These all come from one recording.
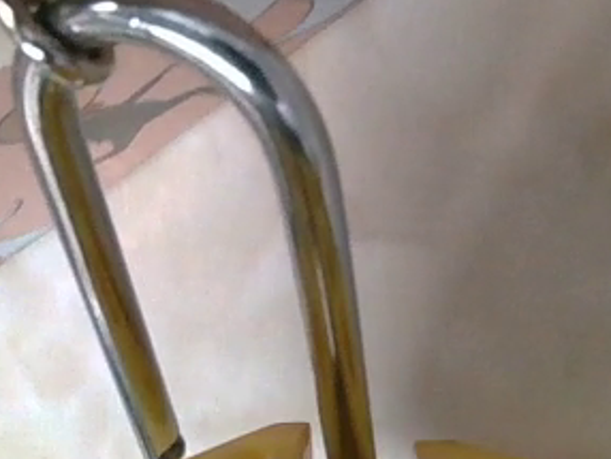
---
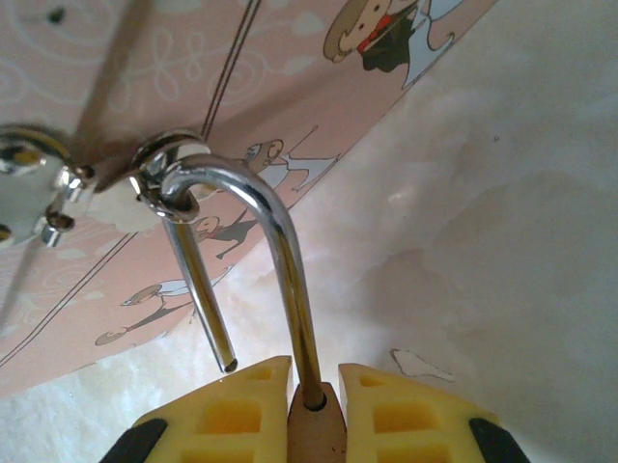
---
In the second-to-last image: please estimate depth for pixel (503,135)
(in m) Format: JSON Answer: {"estimate_m": 0.098}
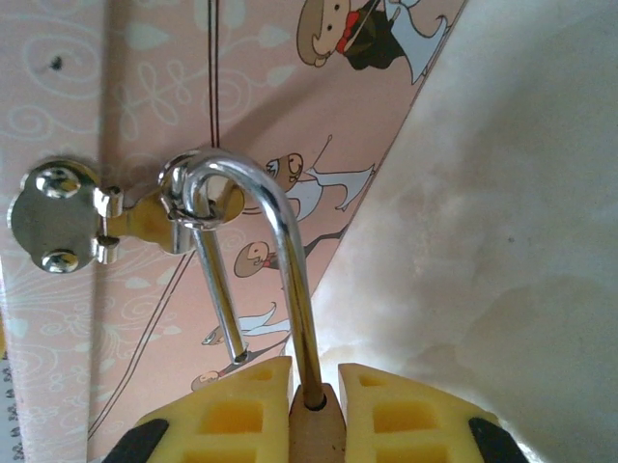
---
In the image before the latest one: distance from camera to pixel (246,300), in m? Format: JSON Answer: {"estimate_m": 0.133}
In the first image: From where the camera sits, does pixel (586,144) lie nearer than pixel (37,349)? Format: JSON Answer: {"estimate": true}
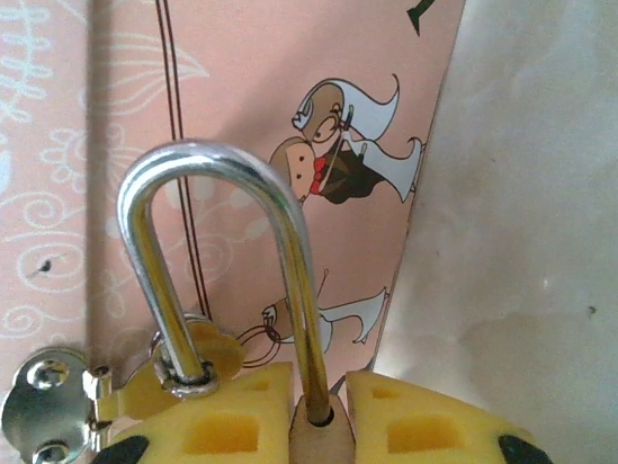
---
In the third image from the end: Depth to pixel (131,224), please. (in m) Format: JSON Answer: {"estimate_m": 0.075}
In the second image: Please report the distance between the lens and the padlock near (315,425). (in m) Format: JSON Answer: {"estimate_m": 0.079}
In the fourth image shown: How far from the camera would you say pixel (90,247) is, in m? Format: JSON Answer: {"estimate_m": 0.071}
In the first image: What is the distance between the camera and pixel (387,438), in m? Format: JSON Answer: {"estimate_m": 0.109}
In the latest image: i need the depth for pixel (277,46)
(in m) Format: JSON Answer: {"estimate_m": 0.074}
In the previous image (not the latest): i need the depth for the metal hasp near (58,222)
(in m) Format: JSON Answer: {"estimate_m": 0.075}
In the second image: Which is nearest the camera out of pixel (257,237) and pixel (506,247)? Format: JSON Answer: {"estimate": "pixel (506,247)"}
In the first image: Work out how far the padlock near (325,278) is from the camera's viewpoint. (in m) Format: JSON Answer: {"estimate_m": 0.076}
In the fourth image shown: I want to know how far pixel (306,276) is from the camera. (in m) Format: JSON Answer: {"estimate_m": 0.073}
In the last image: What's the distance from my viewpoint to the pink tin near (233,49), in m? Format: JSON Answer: {"estimate_m": 0.070}
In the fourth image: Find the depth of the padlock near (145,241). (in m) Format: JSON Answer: {"estimate_m": 0.066}
